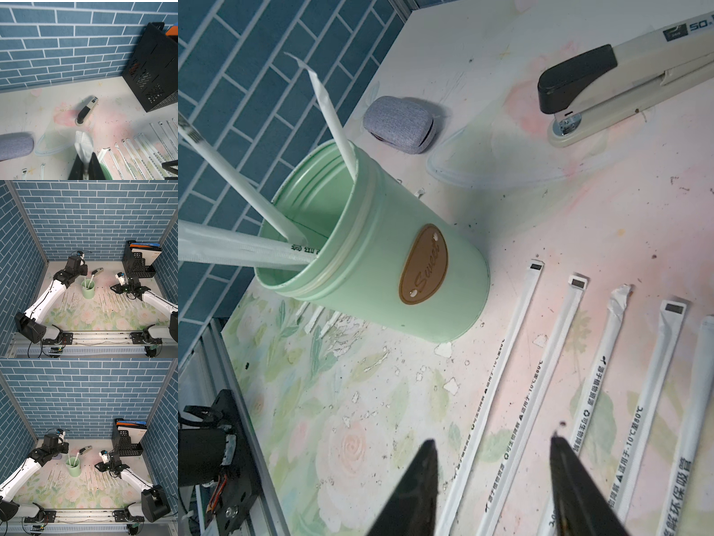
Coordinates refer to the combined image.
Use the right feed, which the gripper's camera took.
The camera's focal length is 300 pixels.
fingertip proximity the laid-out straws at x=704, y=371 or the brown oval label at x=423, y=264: The brown oval label.
